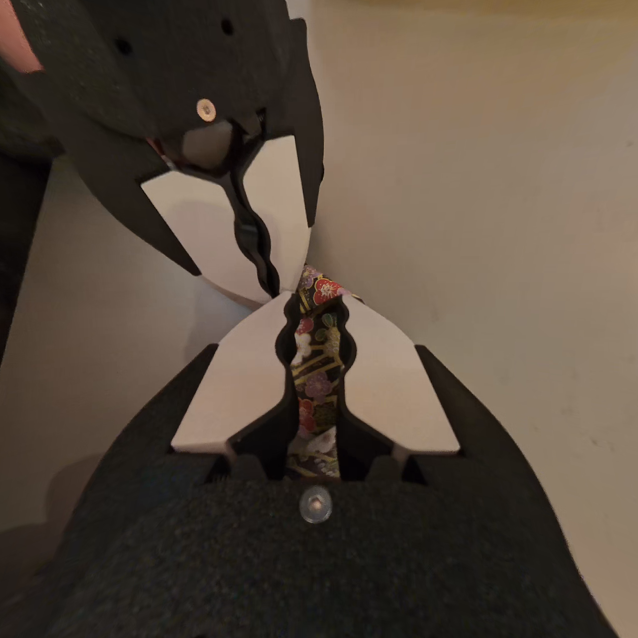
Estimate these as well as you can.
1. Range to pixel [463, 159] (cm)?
Roughly 18.3 centimeters
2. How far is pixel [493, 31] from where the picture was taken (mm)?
Roughly 190 millimeters
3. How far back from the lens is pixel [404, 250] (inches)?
Roughly 7.0 inches
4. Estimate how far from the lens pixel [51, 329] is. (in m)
Roughly 0.178 meters
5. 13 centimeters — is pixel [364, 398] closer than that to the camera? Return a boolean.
True
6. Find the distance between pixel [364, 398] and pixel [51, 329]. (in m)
Roughly 0.218 meters
